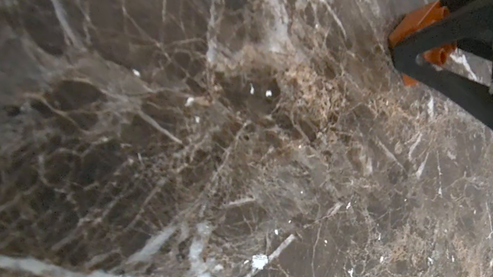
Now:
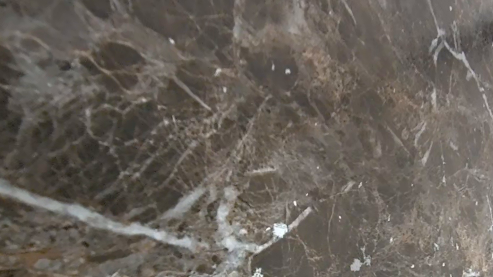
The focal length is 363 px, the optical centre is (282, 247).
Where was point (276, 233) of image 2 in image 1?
[256, 265]
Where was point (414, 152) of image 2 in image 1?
[408, 165]
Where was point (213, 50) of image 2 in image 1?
[184, 78]
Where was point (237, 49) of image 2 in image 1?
[211, 75]
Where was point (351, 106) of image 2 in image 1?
[340, 124]
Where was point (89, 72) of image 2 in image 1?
[42, 115]
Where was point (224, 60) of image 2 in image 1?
[197, 88]
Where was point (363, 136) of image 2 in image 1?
[352, 154]
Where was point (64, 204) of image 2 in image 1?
[16, 259]
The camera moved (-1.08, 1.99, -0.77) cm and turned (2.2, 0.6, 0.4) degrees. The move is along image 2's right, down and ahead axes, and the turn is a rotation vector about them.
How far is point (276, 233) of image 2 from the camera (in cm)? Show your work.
Same point in image 1: (256, 265)
Lens distortion: small
Without the rotation = (256, 265) rotated by (-2.2, -0.6, -0.4) degrees = (252, 279)
Parallax in y = 279 - 233 = 46 px
Pixels from centre = 279 - 247 = 32 px
Depth = (focal length * move down - pixels from centre * move ahead) / parallax = (363 * 1.99 - 32 * (-0.77)) / 46 = (722.37 - (-24.64)) / 46 = 747.01 / 46 = 16.2 cm
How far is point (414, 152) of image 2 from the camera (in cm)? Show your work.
Same point in image 1: (408, 165)
Lens distortion: small, but non-square pixels can throw off triangulation
Depth ≈ 25.5 cm
